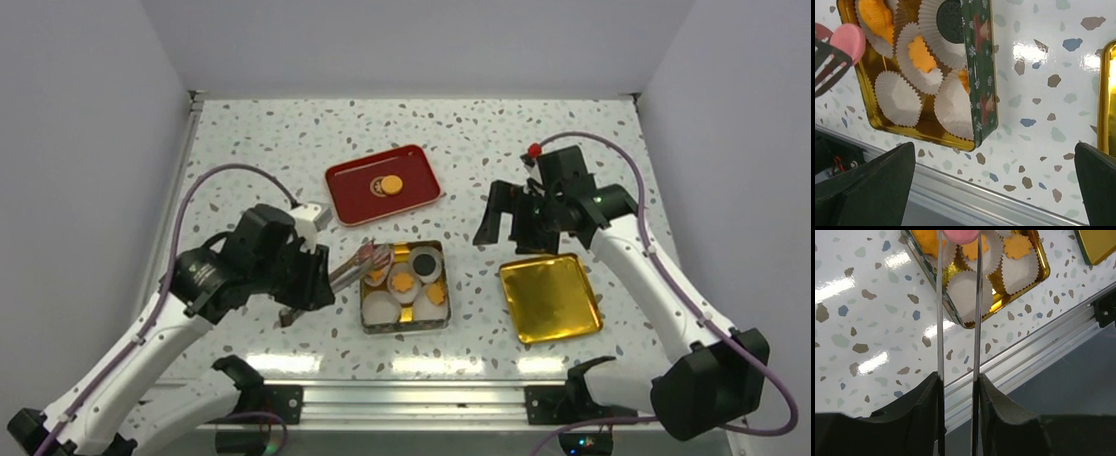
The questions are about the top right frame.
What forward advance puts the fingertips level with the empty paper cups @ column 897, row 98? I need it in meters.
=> 0.175 m.
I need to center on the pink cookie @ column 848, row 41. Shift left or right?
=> Left.
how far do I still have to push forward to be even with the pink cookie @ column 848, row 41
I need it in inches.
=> 6.4 in.
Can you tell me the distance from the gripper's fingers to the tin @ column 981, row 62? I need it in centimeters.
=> 15.1 cm.
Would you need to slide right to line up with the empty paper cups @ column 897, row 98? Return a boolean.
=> False
